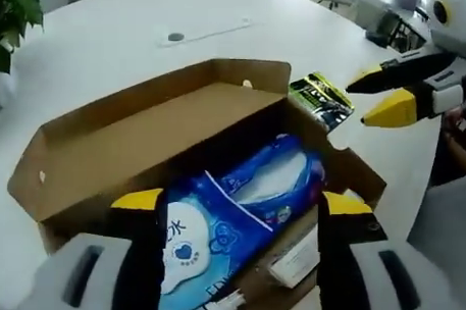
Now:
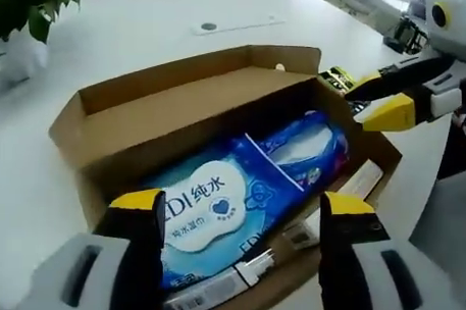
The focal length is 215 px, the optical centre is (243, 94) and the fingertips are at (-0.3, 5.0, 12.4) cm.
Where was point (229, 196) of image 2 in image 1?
[192, 240]
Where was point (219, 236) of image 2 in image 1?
[184, 280]
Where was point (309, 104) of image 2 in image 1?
[280, 127]
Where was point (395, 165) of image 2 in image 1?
[378, 196]
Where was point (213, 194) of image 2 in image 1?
[175, 238]
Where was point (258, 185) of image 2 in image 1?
[222, 226]
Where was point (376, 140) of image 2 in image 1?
[357, 167]
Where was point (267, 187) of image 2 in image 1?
[232, 228]
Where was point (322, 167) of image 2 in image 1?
[293, 205]
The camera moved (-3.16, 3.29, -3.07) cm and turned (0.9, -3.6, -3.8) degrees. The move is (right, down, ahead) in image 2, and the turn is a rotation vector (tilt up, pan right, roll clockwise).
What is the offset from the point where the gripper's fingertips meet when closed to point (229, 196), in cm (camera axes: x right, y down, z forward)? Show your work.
In image 1: (192, 240)
Lens distortion: too large to triangulate
Estimated depth: about 18.6 cm
Right of the camera: about -1.3 cm
Down from the camera: about 9.5 cm
From the fingertips = (right, down, depth) - fingertips = (-1.3, 9.5, 18.6) - (-0.3, 5.0, 12.4) = (-1.0, 4.5, 6.2) cm
Between the fingers? no
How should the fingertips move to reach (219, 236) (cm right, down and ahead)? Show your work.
In image 1: (184, 280)
Lens distortion: too large to triangulate
Estimated depth: about 16.0 cm
Right of the camera: about -2.1 cm
Down from the camera: about 12.5 cm
From the fingertips = (right, down, depth) - fingertips = (-2.1, 12.5, 16.0) - (-0.3, 5.0, 12.4) = (-1.8, 7.5, 3.6) cm
Between the fingers? no
